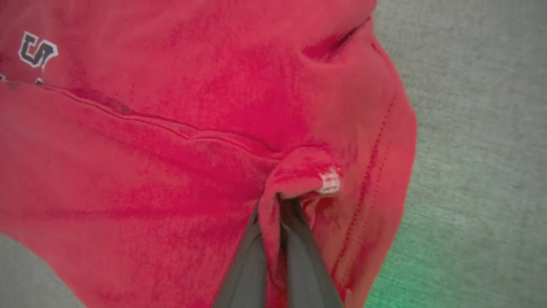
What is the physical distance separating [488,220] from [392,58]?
0.080 meters

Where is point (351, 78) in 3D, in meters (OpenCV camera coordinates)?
(0.033, -0.039, 0.088)

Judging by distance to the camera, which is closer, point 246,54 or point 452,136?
point 452,136

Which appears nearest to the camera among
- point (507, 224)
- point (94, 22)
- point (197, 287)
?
point (507, 224)

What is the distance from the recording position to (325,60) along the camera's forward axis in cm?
9.7

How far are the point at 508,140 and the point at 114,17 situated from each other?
21.8cm

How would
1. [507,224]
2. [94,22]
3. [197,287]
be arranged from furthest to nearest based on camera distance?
[94,22] → [197,287] → [507,224]

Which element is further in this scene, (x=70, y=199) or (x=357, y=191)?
(x=70, y=199)

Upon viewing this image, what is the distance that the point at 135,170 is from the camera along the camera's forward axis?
11.6cm

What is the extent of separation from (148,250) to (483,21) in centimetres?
19.9

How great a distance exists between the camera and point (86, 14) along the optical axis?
0.432 feet

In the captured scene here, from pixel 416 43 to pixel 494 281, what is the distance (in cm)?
10.6

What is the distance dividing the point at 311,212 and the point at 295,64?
0.068 meters

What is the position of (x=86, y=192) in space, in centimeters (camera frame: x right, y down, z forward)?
(-11.1, 1.3, 12.3)

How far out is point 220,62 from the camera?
0.370 feet

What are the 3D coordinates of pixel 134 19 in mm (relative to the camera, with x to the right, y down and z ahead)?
(-84, -91, 123)

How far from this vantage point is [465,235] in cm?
8.1

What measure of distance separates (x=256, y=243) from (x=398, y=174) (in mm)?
66

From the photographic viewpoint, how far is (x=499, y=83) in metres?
0.086

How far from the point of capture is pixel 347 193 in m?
0.089

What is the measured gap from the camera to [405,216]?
87mm

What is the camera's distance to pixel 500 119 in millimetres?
84

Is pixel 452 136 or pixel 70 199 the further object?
pixel 70 199
